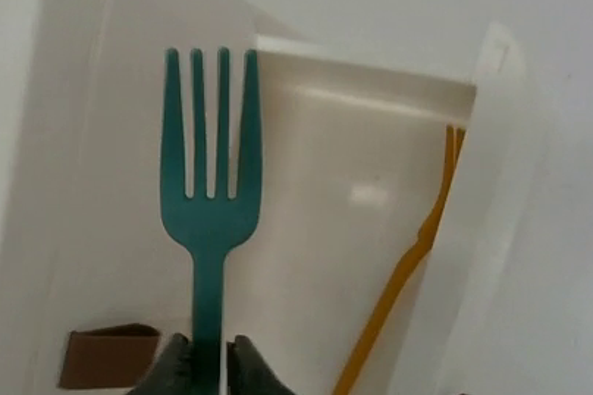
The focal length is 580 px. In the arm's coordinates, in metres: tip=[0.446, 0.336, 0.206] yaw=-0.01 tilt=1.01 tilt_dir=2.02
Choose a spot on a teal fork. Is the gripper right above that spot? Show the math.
Teal fork: pixel (210, 223)
Where the gripper would land: (433, 300)
Gap right in the image ≈ 0.010 m, ignoring height (the point only appears left of the landing spot because of the viewpoint)
Gap up in the image ≈ 0.030 m
Image right, in the arm's axes = (cos(yaw), sin(yaw)) = (cos(-0.01), sin(-0.01)) = (1.000, -0.010)
Image up, in the arm's axes = (-sin(yaw), cos(yaw)) = (0.010, 1.000)
Move = gap right * image right + gap up * image up = 0.010 * (1.000, -0.010) + 0.030 * (0.010, 1.000) = (0.010, 0.030) m
New position = tip + move = (0.446, 0.336) + (0.010, 0.030) = (0.456, 0.366) m
Distance to move = sqrt(0.010^2 + 0.030^2) = 0.032 m
Lined up (within 0.02 m)? 0.032 >= 0.02, so no
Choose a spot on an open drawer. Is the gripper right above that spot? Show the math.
Open drawer: pixel (357, 222)
Where the gripper would land: (433, 300)
Gap right in the image ≈ -0.025 m
Gap up in the image ≈ 0.043 m
Image right, in the arm's axes = (cos(yaw), sin(yaw)) = (cos(-0.01), sin(-0.01)) = (1.000, -0.010)
Image up, in the arm's axes = (-sin(yaw), cos(yaw)) = (0.010, 1.000)
Move = gap right * image right + gap up * image up = -0.025 * (1.000, -0.010) + 0.043 * (0.010, 1.000) = (-0.025, 0.043) m
New position = tip + move = (0.446, 0.336) + (-0.025, 0.043) = (0.421, 0.379) m
Distance to move = sqrt((-0.025)^2 + 0.043^2) = 0.050 m
Lined up (within 0.02 m)? 0.050 >= 0.02, so no
